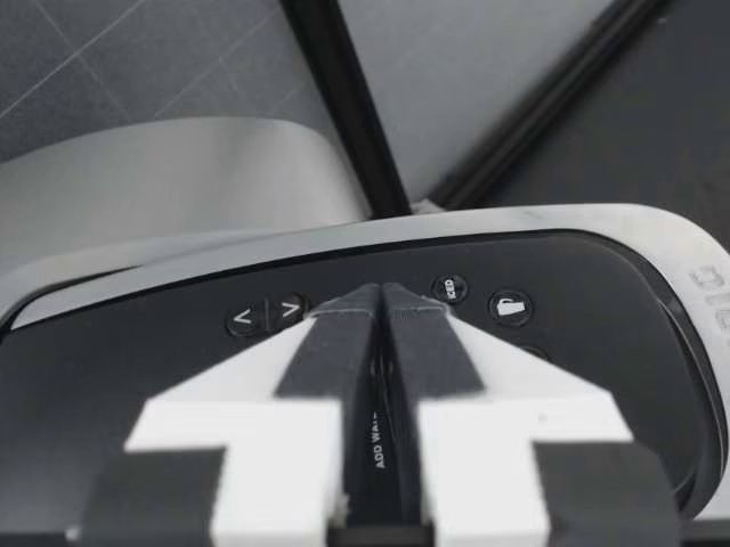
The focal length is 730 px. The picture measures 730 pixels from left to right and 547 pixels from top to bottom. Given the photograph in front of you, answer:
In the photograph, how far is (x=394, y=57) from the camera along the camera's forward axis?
0.380m

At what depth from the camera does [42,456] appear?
172mm

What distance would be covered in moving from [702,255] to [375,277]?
0.084 m

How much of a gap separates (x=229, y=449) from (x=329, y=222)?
160mm

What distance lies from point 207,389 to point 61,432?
4.77 inches

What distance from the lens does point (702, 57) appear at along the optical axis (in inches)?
21.77

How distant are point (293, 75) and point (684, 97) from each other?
1.052 ft

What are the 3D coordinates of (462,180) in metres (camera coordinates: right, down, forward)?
(0.054, -0.065, 0.528)

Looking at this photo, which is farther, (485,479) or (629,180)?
(629,180)

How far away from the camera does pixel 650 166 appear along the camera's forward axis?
1.713 ft

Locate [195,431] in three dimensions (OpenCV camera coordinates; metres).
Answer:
(-0.017, 0.014, 0.063)

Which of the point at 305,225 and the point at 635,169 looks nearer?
the point at 305,225

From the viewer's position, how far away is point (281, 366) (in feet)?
0.260

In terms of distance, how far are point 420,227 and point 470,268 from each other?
1.9cm

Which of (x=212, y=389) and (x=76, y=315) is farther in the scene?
(x=76, y=315)

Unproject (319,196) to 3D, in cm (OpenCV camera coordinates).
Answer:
(-2.1, -2.3, 22.6)

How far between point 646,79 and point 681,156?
0.076 m

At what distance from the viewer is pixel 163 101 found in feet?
1.041

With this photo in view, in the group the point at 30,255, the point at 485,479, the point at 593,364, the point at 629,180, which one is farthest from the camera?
the point at 629,180

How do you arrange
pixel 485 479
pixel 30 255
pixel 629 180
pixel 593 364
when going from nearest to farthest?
pixel 485 479 < pixel 593 364 < pixel 30 255 < pixel 629 180

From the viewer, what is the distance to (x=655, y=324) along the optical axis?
0.569 feet

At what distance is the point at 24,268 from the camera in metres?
0.209

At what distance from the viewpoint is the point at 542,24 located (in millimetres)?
484
